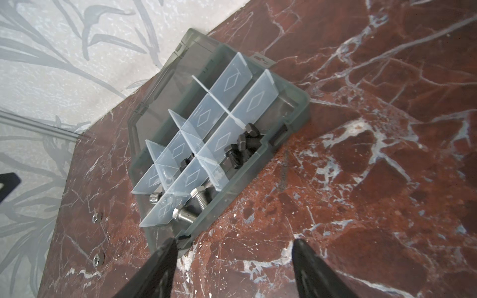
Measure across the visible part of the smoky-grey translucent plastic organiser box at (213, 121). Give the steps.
Actual size ~ 29.7 cm
Endpoints: (140, 226), (257, 61)
Size in pixels = sqrt((257 - 140)**2 + (226 - 61)**2) = 202 px
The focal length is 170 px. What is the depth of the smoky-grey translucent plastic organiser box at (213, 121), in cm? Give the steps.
Depth = focal length * actual size / size in pixels = 170 * 29.7 / 202 = 25.0 cm
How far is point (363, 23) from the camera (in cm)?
22.4
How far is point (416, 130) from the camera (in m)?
0.17
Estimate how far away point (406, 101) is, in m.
0.18
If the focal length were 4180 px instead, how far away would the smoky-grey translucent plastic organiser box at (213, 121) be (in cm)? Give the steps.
Depth = focal length * actual size / size in pixels = 4180 * 29.7 / 202 = 614.6 cm
